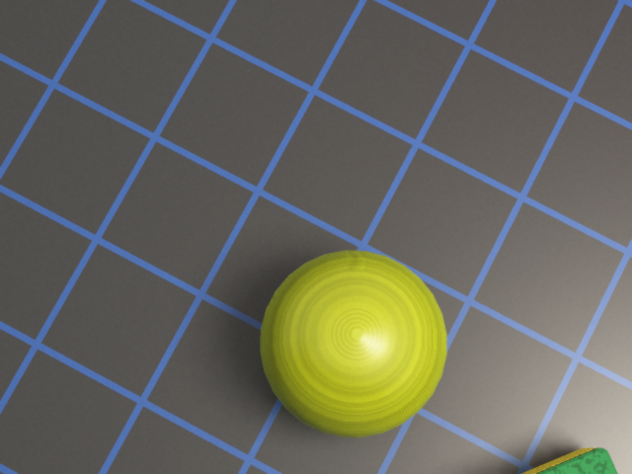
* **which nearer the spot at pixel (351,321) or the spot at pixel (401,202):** spot at pixel (351,321)
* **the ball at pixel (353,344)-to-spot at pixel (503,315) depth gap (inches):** 2.9
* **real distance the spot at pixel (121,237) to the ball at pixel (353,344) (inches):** 5.1
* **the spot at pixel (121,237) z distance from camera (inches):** 20.0
